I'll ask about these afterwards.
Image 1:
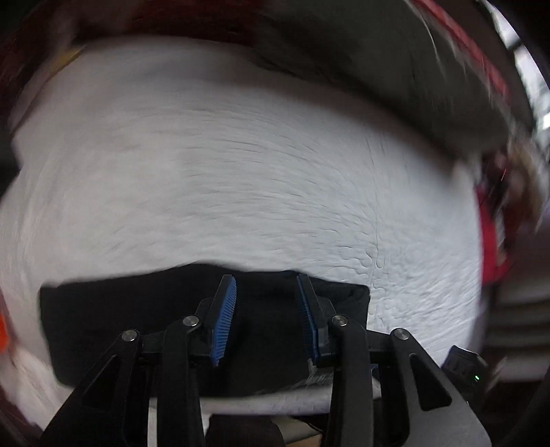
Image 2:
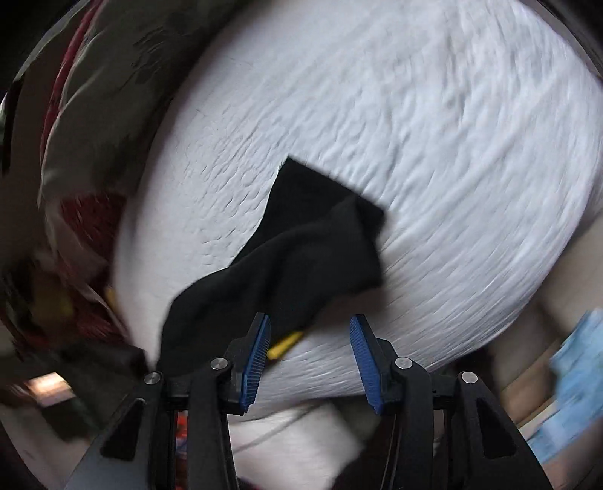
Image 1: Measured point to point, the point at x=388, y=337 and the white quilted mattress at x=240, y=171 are 22.7cm apart.
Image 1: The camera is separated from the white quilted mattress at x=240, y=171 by 24.8cm.
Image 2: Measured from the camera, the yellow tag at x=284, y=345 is 24.1cm away.
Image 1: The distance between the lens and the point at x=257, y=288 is 22.1cm.
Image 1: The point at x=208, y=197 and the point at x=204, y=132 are 9.2cm apart.
